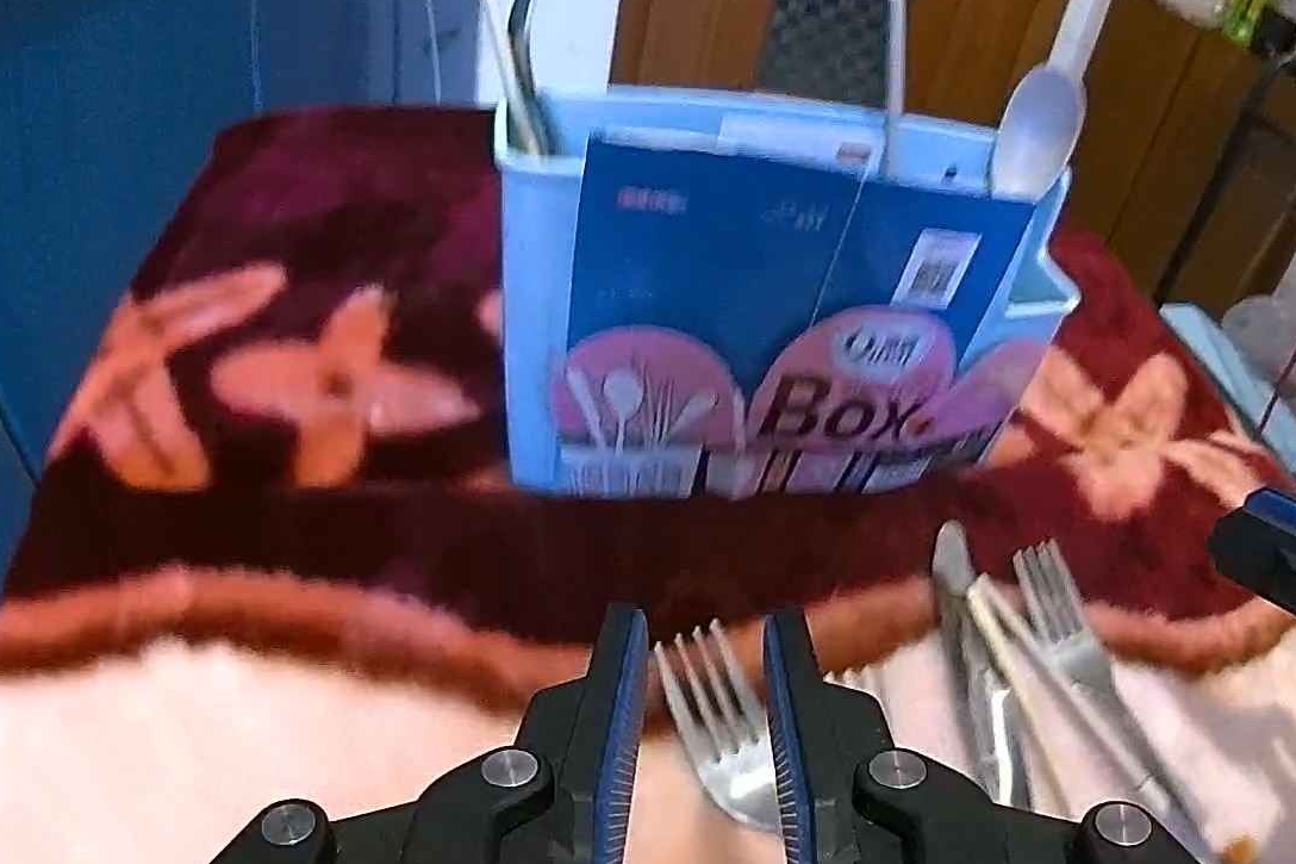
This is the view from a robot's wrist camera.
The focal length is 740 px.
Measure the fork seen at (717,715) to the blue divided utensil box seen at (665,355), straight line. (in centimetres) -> Estimated: 9.5 cm.
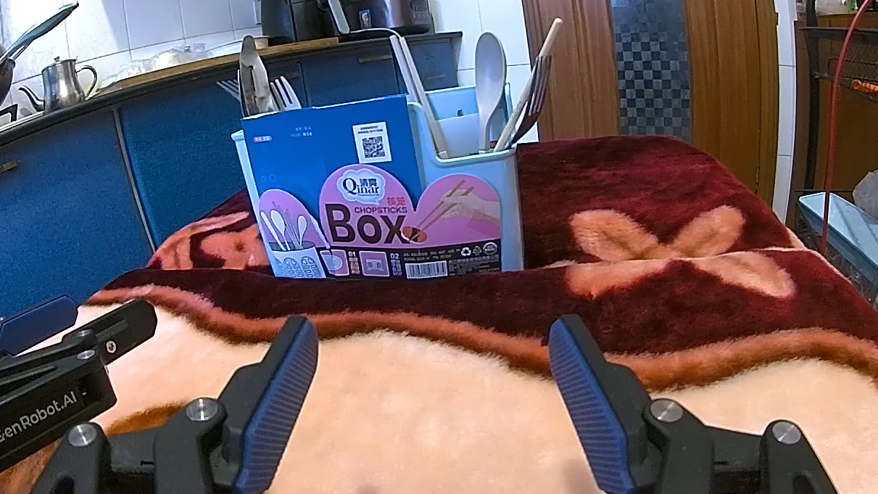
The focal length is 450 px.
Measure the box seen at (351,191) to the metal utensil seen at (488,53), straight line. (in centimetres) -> Estimated: 12.7 cm.
